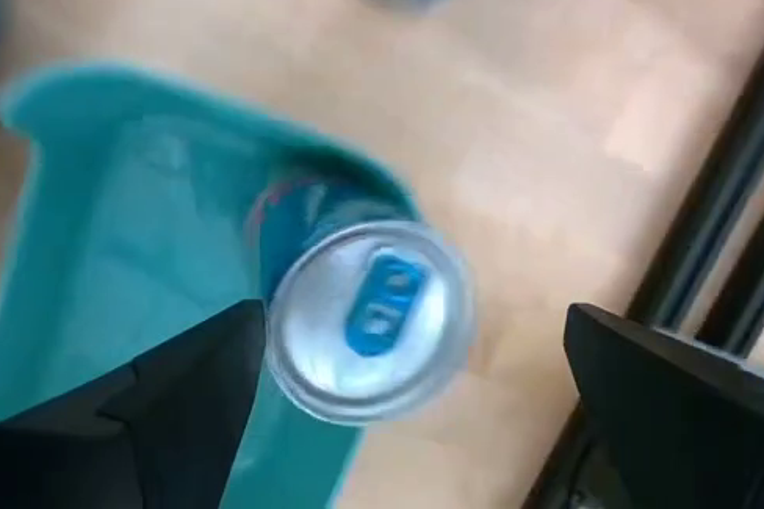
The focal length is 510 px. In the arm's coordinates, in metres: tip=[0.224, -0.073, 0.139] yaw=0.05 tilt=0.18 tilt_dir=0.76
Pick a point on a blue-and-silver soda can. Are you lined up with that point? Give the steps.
Blue-and-silver soda can: pixel (362, 273)
Where the gripper would land: (400, 285)
Error right in the image ~ -0.009 m
Error up in the image ~ 0.003 m
Image right, in the arm's axes = (cos(yaw), sin(yaw)) = (cos(0.05), sin(0.05)) = (0.999, 0.050)
Image up, in the arm's axes = (-sin(yaw), cos(yaw)) = (-0.050, 0.999)
Move = error right * image right + error up * image up = -0.009 * (0.999, 0.050) + 0.003 * (-0.050, 0.999) = (-0.009, 0.003) m
Target = tip + move = (0.224, -0.073) + (-0.009, 0.003) = (0.215, -0.070) m
Distance to move = sqrt((-0.009)**2 + 0.003**2) = 0.009 m
Lined up (within 0.02 m)? 0.009 < 0.02, so yes
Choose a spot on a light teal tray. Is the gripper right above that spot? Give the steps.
Light teal tray: pixel (157, 157)
Where the gripper would land: (400, 285)
Error right in the image ~ -0.088 m
Error up in the image ~ 0.021 m
Image right, in the arm's axes = (cos(yaw), sin(yaw)) = (cos(0.05), sin(0.05)) = (0.999, 0.050)
Image up, in the arm's axes = (-sin(yaw), cos(yaw)) = (-0.050, 0.999)
Move = error right * image right + error up * image up = -0.088 * (0.999, 0.050) + 0.021 * (-0.050, 0.999) = (-0.089, 0.017) m
Target = tip + move = (0.224, -0.073) + (-0.089, 0.017) = (0.135, -0.056) m
Distance to move = sqrt((-0.089)**2 + 0.017**2) = 0.091 m
Lined up (within 0.02 m)? 0.091 >= 0.02, so no
